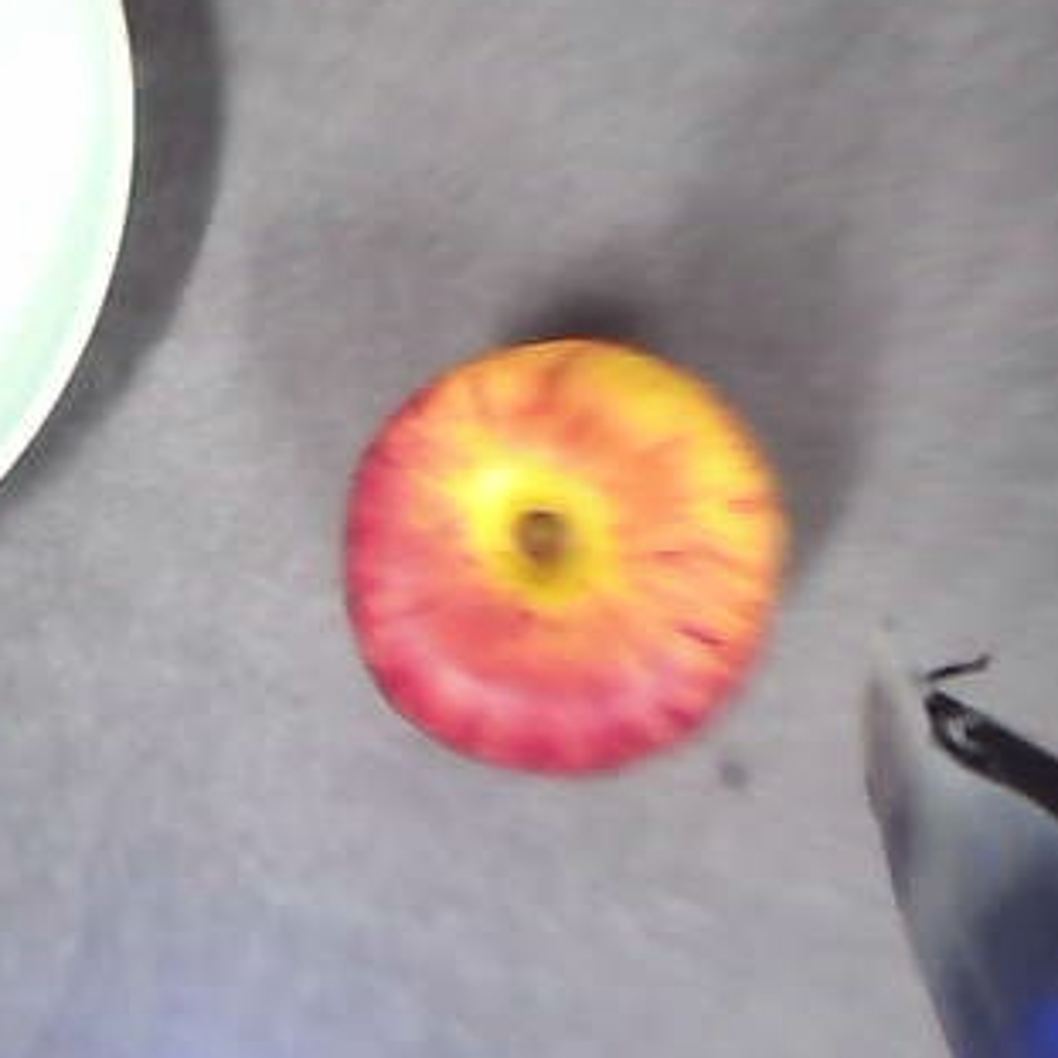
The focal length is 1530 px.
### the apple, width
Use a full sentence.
To grasp the apple, the gripper must open about 0.067 m.

